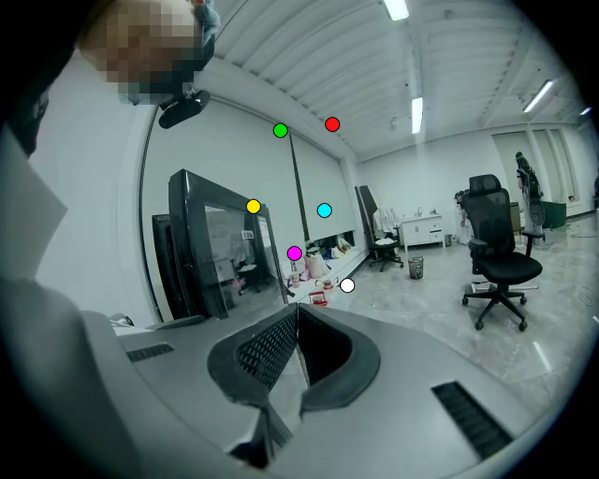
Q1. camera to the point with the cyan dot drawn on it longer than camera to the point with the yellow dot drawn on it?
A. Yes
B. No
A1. A

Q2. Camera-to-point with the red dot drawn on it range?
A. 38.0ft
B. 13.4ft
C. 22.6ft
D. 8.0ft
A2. D

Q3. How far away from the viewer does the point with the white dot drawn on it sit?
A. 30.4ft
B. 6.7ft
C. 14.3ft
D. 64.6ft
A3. B

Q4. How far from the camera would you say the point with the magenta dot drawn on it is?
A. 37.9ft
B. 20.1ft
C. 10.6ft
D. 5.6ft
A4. D

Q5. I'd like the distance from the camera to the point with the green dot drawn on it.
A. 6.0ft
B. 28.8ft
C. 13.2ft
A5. A

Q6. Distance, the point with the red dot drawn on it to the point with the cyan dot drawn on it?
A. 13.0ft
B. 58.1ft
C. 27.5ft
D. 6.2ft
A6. D

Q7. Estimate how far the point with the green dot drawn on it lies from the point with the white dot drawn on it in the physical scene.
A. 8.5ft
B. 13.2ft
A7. A

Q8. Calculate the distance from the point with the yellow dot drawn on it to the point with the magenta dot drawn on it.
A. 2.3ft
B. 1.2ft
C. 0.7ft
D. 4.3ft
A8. D

